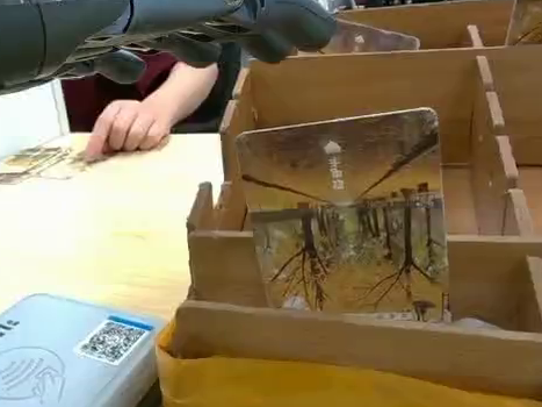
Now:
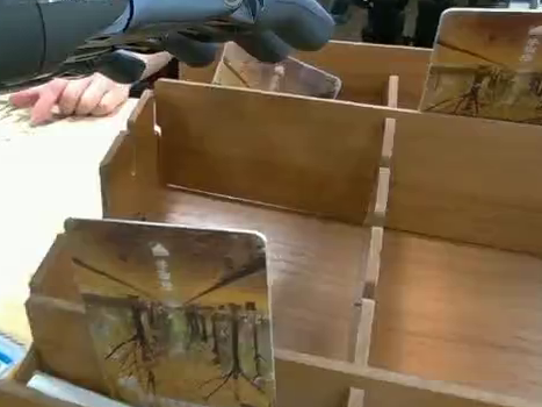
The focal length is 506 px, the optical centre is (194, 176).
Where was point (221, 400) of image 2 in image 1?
[391, 303]
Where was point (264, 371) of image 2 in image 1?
[436, 258]
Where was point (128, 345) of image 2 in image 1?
[296, 261]
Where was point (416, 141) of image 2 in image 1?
[508, 77]
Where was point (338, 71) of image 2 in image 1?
[414, 32]
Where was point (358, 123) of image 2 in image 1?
[448, 69]
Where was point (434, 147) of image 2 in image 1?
[526, 76]
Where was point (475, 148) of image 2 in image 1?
out of view
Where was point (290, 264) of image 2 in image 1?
hidden
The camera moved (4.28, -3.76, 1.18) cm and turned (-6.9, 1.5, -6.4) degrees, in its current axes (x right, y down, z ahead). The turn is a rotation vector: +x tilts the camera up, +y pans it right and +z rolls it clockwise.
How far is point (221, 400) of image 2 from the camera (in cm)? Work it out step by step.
In image 1: (391, 303)
Lens distortion: small
Without the rotation = (391, 303) rotated by (6.9, -1.5, 6.4) degrees = (360, 259)
Disparity in y = 259 - 400 = -141 px
Pixels from centre = 259 - 176 = 83 px
Depth = (focal length * move down - pixels from centre * move ahead) / disparity = (506 * (-3.76) - 83 * 1.18) / (-141) = (-1902.56 - 97.94) / (-141) = -2000.5 / (-141) = 14.2 cm
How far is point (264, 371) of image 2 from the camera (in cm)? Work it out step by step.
In image 1: (436, 258)
Lens distortion: small
Without the rotation = (436, 258) rotated by (6.9, -1.5, 6.4) degrees = (409, 221)
Disparity in y = 221 - 371 = -150 px
Pixels from centre = 221 - 176 = 45 px
Depth = (focal length * move down - pixels from centre * move ahead) / disparity = (506 * (-3.76) - 45 * 1.18) / (-150) = (-1902.56 - 53.1) / (-150) = -1955.66 / (-150) = 13.0 cm
